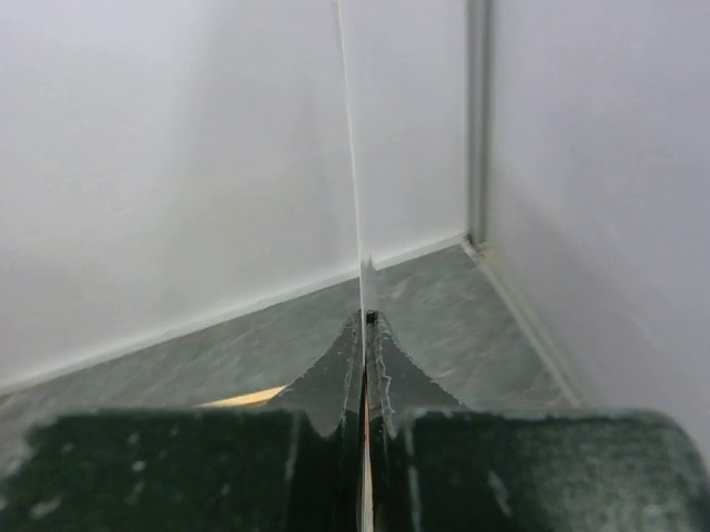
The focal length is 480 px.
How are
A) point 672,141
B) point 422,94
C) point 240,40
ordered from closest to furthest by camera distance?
1. point 672,141
2. point 240,40
3. point 422,94

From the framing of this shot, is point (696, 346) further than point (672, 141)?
Yes

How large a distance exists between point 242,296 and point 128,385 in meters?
0.22

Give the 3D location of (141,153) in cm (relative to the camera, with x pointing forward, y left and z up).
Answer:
(60.4, 26.5, 14.0)

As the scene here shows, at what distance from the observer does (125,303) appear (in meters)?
0.76

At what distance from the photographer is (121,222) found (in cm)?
66.1

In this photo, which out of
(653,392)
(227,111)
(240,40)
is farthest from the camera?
(227,111)

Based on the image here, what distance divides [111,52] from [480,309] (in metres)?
0.58

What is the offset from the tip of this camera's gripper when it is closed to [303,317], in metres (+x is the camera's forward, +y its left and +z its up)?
(0.628, 0.086, -0.066)

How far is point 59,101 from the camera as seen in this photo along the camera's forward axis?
0.54 meters

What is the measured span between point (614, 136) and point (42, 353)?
2.821 ft

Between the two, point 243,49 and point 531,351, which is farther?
point 531,351

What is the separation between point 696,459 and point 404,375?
63 mm

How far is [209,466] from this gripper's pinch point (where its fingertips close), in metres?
0.12

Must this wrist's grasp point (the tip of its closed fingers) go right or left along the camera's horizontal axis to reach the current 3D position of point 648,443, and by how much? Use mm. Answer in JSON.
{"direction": "right", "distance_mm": 16}

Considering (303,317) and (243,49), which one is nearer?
(243,49)

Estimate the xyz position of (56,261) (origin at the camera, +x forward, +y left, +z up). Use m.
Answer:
(0.677, 0.416, 0.007)

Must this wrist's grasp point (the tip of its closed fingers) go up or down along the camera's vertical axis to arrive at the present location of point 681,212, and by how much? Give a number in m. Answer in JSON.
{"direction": "up", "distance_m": 0.060}

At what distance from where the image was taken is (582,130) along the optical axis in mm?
456

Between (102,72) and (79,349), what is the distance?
1.549ft

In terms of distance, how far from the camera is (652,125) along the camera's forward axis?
368 millimetres

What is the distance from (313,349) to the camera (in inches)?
28.88

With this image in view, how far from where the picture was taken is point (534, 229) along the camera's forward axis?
62.2cm

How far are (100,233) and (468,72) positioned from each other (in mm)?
541

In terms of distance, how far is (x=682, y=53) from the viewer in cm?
32.0

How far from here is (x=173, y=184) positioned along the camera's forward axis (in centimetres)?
64.2

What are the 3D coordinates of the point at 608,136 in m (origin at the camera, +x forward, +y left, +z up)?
(0.424, -0.230, 0.117)
